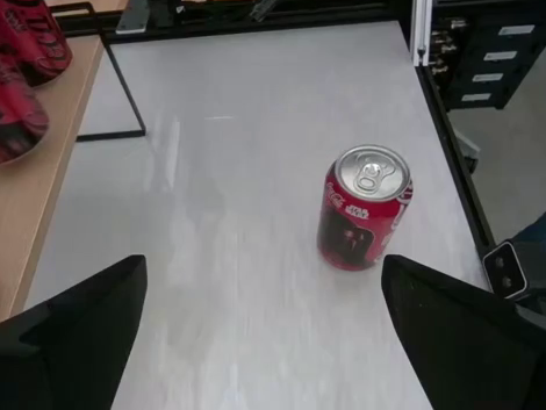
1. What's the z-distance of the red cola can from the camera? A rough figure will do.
11 in
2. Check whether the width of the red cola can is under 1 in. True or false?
False
